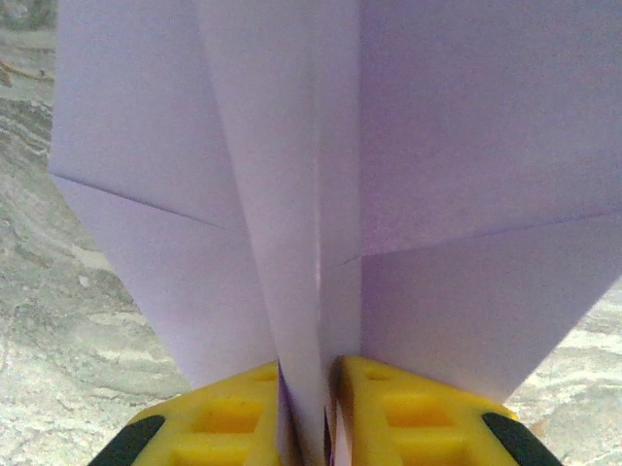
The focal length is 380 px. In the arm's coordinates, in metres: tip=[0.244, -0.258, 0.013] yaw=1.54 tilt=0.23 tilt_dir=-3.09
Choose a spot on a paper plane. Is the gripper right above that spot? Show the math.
Paper plane: pixel (408, 146)
Spot straight below the gripper: (321, 376)
Gap right in the image ≈ 0.018 m
Gap up in the image ≈ 0.055 m
Image right, in the arm's axes = (cos(yaw), sin(yaw)) = (cos(1.54), sin(1.54)) = (0.031, 1.000)
Image up, in the arm's axes = (-sin(yaw), cos(yaw)) = (-1.000, 0.031)
Move = gap right × image right + gap up × image up = 0.018 × (0.031, 1.000) + 0.055 × (-1.000, 0.031) = (-0.054, 0.020) m
Goal = tip + move = (0.244, -0.258) + (-0.054, 0.020) = (0.190, -0.238) m
Distance to move = √((-0.054)² + 0.020²) = 0.058 m
Lined up (within 0.02 m)? 0.058 ≥ 0.02, so no
